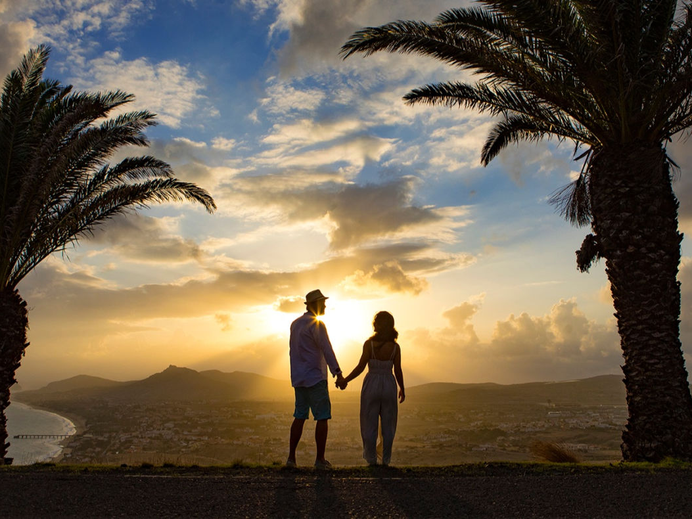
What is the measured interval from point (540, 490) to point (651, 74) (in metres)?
7.50

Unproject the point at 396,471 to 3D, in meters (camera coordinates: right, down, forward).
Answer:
(0.63, 2.63, 7.00)

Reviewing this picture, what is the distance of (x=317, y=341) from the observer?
7724 millimetres

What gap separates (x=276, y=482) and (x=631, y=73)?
340 inches

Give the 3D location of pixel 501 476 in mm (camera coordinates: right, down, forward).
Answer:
(1749, 2449, 6357)

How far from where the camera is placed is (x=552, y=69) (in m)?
10.0

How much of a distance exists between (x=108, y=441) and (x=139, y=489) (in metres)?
34.6

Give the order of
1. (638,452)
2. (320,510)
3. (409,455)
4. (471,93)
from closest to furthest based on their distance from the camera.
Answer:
(320,510), (638,452), (471,93), (409,455)

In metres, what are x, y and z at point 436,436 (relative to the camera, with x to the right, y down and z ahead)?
(5.54, 10.90, 34.75)

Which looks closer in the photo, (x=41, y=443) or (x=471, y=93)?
(x=471, y=93)

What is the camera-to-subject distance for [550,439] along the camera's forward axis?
30.1 metres

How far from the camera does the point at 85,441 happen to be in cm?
3790

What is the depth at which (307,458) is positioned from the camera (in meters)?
25.3

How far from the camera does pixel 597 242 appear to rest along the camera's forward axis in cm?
1031

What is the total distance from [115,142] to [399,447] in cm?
2244

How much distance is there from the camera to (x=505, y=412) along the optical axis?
60.7m

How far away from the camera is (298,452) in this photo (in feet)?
99.0

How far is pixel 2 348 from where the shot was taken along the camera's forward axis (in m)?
12.0

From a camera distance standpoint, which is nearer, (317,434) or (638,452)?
(317,434)

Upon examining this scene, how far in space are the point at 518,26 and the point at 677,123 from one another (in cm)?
339

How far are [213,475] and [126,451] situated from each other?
79.6 feet

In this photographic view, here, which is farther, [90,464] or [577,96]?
[577,96]

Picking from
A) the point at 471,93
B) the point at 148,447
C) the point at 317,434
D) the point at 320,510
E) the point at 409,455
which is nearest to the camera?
the point at 320,510
